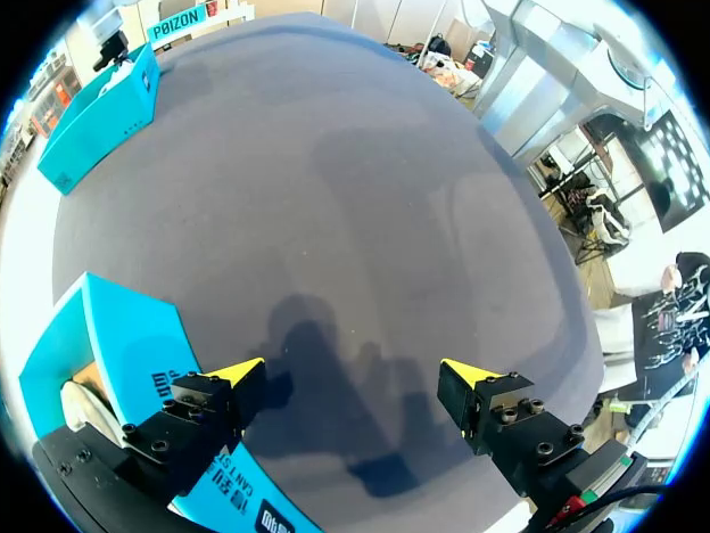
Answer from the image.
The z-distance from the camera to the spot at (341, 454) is 20.4 cm.
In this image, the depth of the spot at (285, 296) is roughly 24.8 cm.
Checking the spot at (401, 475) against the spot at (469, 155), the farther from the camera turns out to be the spot at (469, 155).
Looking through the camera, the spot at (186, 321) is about 21.8 cm away.
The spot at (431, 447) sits 22.0 cm from the camera.
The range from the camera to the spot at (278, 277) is 25.2 cm.
